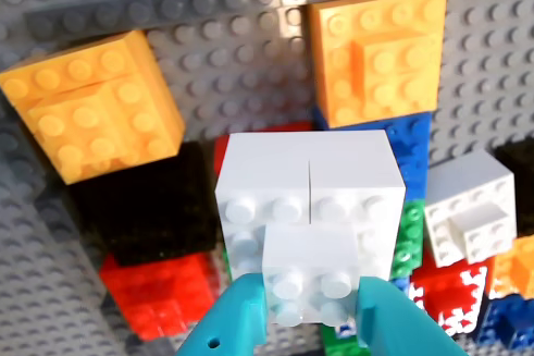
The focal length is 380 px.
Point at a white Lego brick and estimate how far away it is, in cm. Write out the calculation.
Position in the image: (460, 203)
Endpoints: (425, 213), (515, 202)
Apparent size = √((515 − 425)² + (213 − 202)²) = 91 px
Physical size ≈ 3.1 cm
Depth = focal length × physical size ÷ apparent size = 380 × 3.1 ÷ 91 = 12.9 cm
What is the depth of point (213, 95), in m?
0.11
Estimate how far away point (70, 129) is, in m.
0.08
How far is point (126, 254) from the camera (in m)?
0.11
